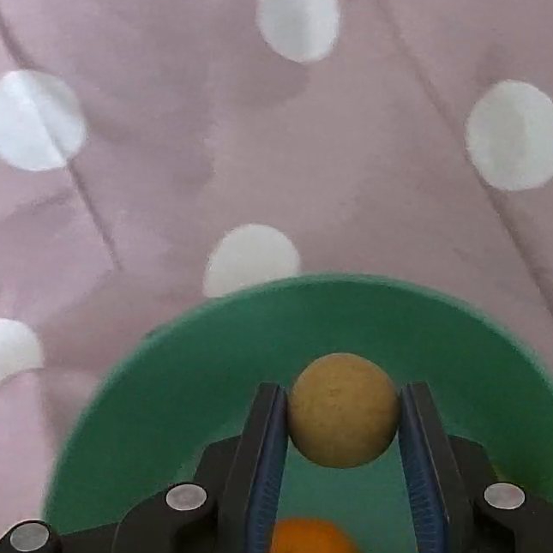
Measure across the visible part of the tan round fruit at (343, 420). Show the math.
True size: about 2.6 cm
Opposite edges: (343, 353), (343, 467)
Apparent size = 467 - 353 = 114 px
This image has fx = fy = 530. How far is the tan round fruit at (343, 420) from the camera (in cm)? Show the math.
Distance from the camera = focal length * true size / apparent size = 530 * 2.6 / 114 = 12.1 cm
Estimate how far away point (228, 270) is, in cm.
36.1
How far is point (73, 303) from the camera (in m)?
0.35
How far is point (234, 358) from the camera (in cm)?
24.1
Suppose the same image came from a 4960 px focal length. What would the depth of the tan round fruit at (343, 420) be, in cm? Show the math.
Distance from the camera = focal length * true size / apparent size = 4960 * 2.6 / 114 = 113.1 cm
